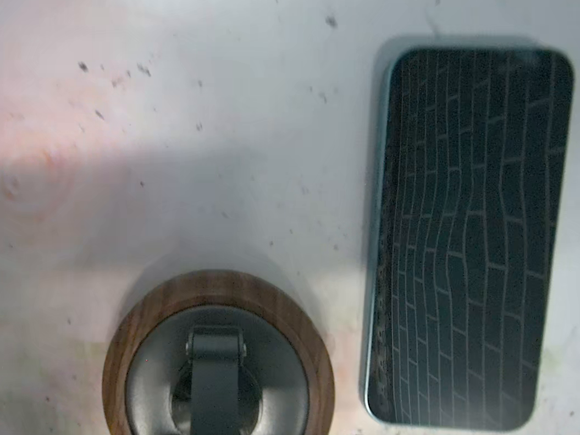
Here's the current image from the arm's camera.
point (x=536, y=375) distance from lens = 18.0 cm
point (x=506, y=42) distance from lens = 18.6 cm
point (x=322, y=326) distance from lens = 17.0 cm
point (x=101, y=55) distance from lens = 15.2 cm
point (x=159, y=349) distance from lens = 13.2 cm
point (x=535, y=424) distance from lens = 18.9 cm
